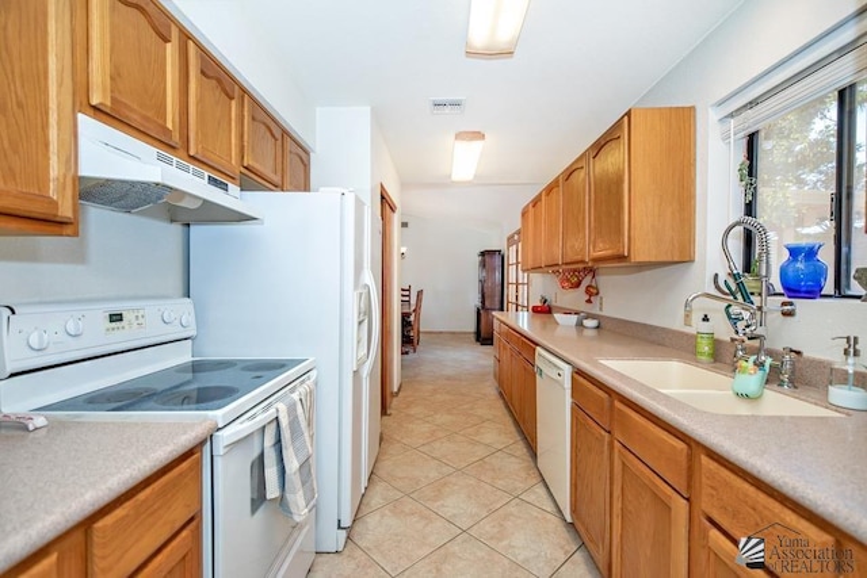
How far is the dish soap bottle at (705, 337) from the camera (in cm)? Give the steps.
Edges: (705, 313), (705, 361)
Physical span ≈ 21.9 cm
Span in the image = 361 - 313 = 48 px
Focal length ≈ 380 px
Distance from the camera = focal length * physical span / span in the image = 380 * 21.9 / 48 = 173.4 cm
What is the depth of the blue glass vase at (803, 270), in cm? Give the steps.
Edges: (803, 242), (803, 298)
Physical span ≈ 18.9 cm
Span in the image = 298 - 242 = 56 px
Distance from the camera = focal length * physical span / span in the image = 380 * 18.9 / 56 = 128.2 cm
